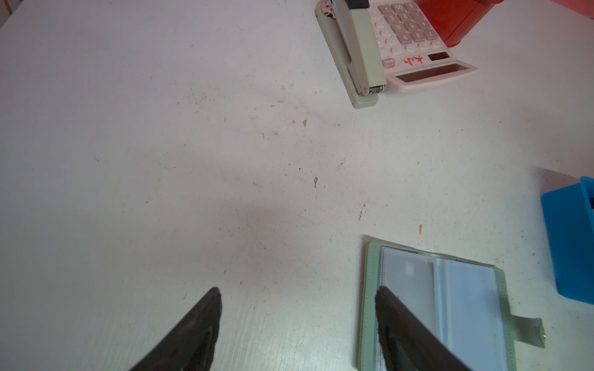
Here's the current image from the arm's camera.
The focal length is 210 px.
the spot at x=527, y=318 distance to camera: 19.6 cm.
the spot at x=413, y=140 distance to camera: 25.1 cm.
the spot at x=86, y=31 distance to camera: 21.2 cm.
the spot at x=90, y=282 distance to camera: 15.9 cm.
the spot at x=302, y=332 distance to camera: 17.6 cm.
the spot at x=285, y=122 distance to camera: 22.6 cm.
